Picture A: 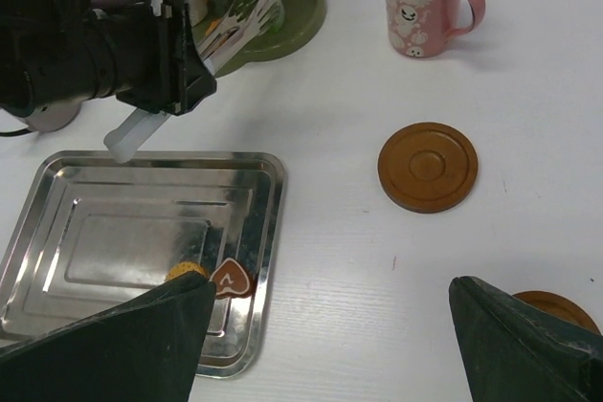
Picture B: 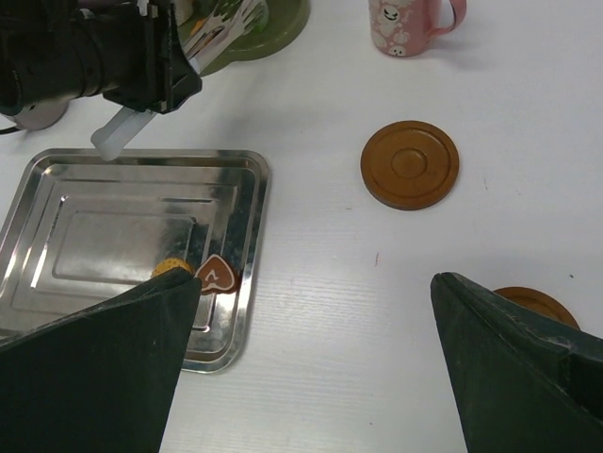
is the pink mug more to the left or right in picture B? right
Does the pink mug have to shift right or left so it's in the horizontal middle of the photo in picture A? left
